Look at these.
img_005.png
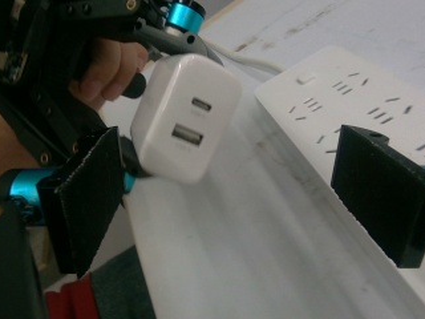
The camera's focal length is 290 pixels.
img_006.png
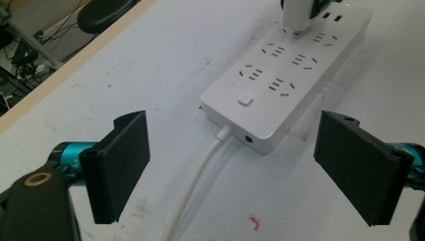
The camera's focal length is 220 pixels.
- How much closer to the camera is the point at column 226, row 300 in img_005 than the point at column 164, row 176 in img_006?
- 3.4 centimeters.
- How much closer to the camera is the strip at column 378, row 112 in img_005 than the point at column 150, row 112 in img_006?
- 8.1 centimeters.
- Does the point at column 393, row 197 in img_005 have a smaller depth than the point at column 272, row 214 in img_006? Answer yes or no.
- Yes.
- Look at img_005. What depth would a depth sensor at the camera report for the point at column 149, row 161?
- 12.5 centimeters.
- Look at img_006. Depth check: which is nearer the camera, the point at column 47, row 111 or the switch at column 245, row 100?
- The switch at column 245, row 100.
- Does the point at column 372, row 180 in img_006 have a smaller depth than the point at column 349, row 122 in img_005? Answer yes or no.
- Yes.
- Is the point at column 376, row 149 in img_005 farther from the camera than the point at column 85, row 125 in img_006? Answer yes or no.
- No.
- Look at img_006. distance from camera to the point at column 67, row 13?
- 160.5 centimeters.
